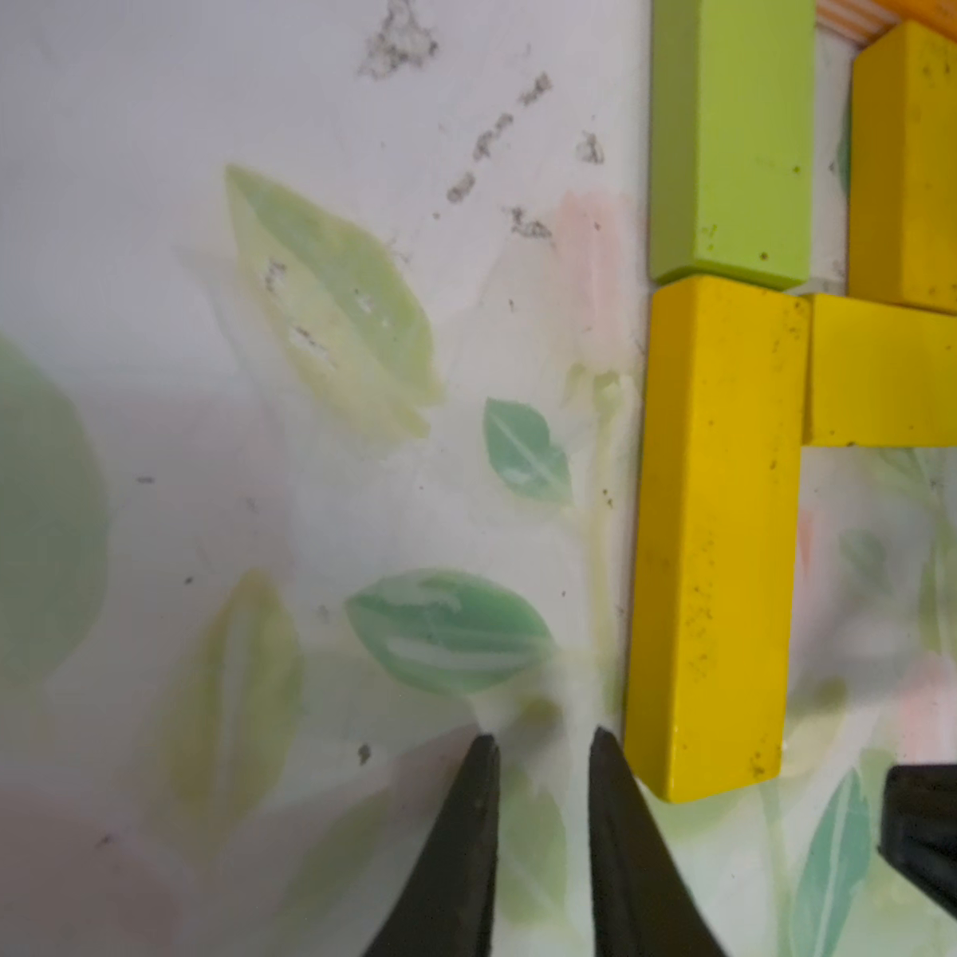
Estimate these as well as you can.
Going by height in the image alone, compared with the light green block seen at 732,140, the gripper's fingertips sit lower.
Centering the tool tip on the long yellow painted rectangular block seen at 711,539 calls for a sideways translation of 3.0 cm to the right.
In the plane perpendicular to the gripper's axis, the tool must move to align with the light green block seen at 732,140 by 3.4 cm to the right and 9.3 cm up.
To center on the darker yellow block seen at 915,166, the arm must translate right.
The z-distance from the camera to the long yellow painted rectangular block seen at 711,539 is 9.9 cm.
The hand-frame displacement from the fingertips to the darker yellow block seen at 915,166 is 8.4 cm to the right, 8.9 cm up and 7.6 cm forward.
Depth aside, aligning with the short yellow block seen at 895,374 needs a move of 7.8 cm to the right and 5.0 cm up.
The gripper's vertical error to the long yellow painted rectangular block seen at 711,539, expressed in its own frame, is 3.2 cm up.
